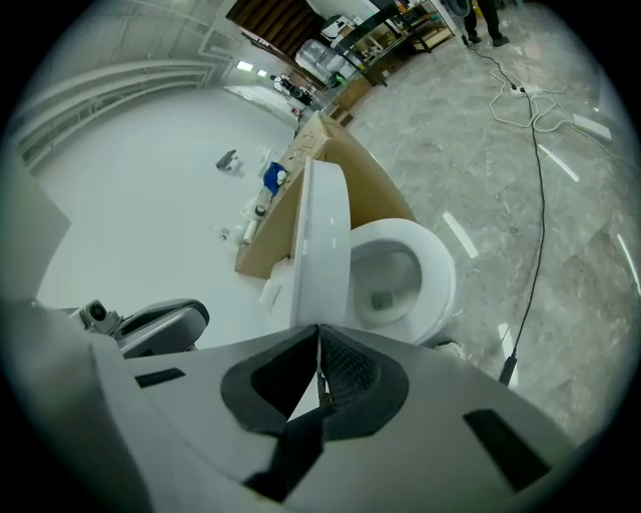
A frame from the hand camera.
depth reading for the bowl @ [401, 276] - 0.52m.
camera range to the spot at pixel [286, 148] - 2.08m.
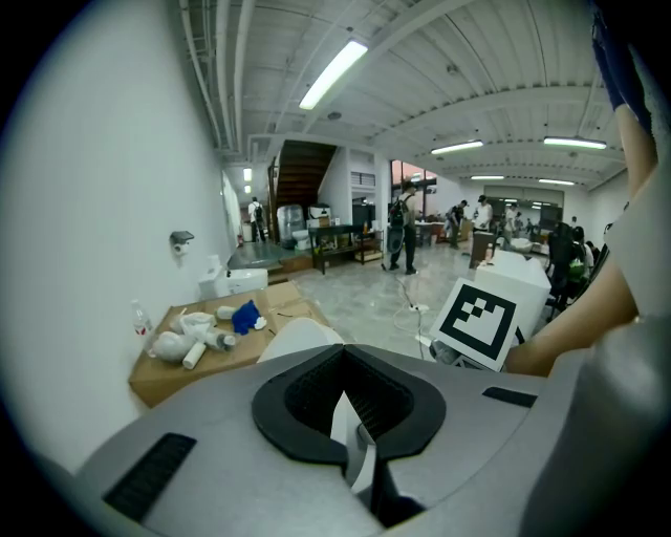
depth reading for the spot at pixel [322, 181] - 4.15m.
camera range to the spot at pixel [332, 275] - 2.86m.
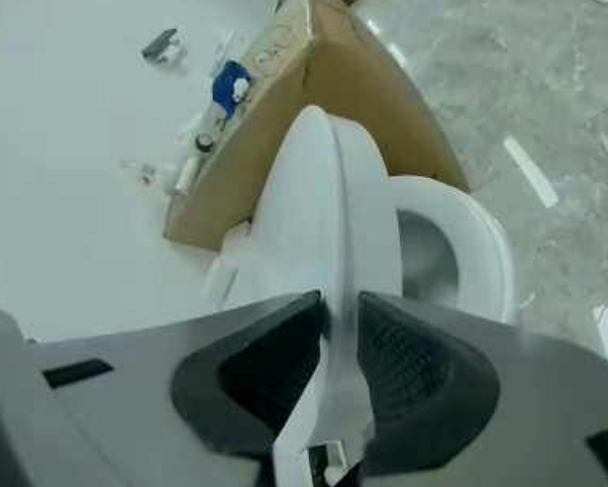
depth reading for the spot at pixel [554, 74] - 0.38m.
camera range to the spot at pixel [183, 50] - 1.07m.
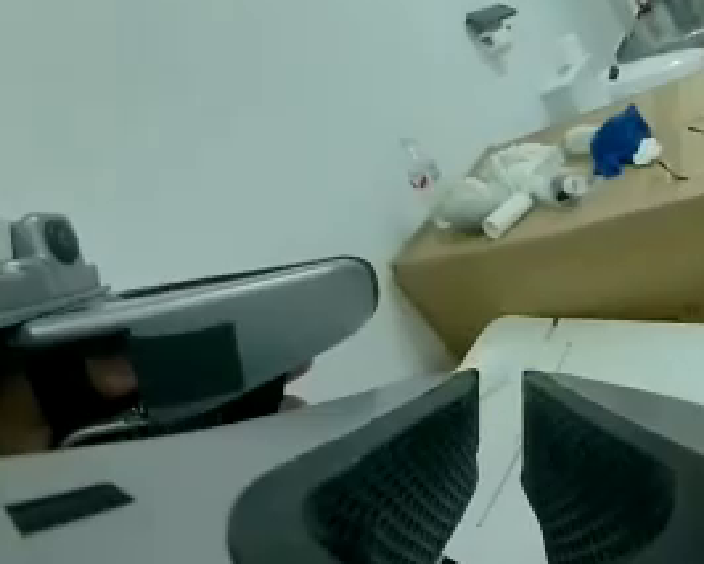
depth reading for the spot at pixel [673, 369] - 0.42m.
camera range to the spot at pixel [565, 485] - 0.09m.
